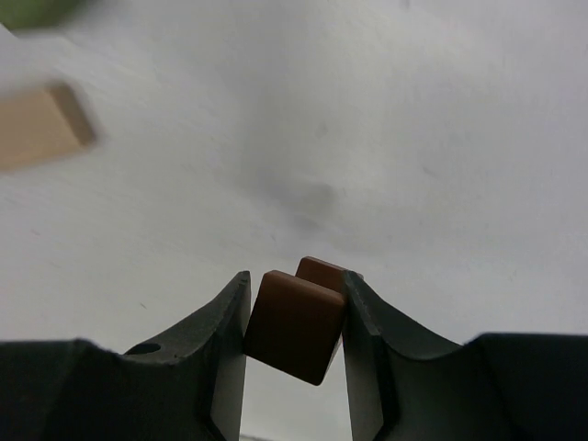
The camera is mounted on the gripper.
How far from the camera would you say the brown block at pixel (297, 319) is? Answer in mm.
115 mm or so.
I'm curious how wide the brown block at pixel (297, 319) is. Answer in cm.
2.9 cm
